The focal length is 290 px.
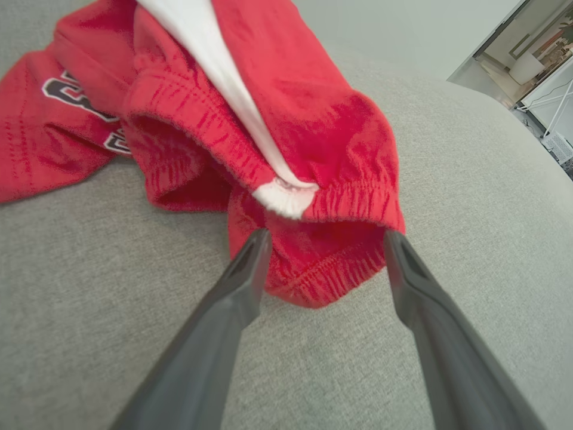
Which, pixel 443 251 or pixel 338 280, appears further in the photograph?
pixel 443 251

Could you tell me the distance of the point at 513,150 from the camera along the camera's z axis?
45.3cm

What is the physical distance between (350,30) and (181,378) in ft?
2.602

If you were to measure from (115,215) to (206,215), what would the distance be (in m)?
0.040

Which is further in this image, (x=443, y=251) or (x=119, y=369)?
(x=443, y=251)

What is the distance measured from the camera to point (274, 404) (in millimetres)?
122

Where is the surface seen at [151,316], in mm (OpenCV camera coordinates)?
(-56, 42, 127)

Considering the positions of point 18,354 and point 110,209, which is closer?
point 18,354

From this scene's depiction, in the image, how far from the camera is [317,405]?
128mm

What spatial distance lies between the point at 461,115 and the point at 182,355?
0.490 m

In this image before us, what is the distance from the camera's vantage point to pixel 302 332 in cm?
14.1

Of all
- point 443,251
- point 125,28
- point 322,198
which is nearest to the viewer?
point 322,198

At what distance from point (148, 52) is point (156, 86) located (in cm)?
2.1

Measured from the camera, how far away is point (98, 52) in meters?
0.130

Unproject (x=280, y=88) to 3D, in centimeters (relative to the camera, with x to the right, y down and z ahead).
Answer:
(-0.2, -4.7, 11.0)

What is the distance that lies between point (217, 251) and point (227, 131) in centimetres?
6.3

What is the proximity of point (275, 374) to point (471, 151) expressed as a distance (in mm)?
365

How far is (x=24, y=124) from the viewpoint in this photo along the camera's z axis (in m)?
0.131

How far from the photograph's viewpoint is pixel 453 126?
37.7 centimetres

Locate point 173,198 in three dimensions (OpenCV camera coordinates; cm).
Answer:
(-5.2, -0.8, 14.2)

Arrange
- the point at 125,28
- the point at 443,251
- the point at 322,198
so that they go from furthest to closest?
the point at 443,251 → the point at 125,28 → the point at 322,198

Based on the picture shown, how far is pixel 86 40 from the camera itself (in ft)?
0.428

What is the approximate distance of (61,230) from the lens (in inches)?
5.31
